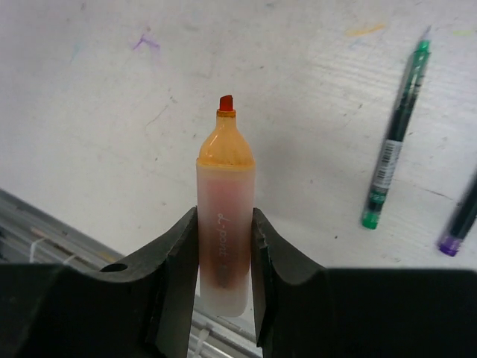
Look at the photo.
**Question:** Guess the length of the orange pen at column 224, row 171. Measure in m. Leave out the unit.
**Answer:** 0.11

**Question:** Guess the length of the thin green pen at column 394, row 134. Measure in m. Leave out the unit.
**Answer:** 0.13

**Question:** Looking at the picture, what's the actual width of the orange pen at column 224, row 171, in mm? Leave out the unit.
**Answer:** 25

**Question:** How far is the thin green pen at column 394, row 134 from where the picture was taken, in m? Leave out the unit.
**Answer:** 0.18

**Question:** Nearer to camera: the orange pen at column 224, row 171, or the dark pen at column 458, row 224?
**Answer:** orange pen

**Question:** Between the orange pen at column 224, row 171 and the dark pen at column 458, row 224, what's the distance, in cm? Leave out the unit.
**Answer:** 15

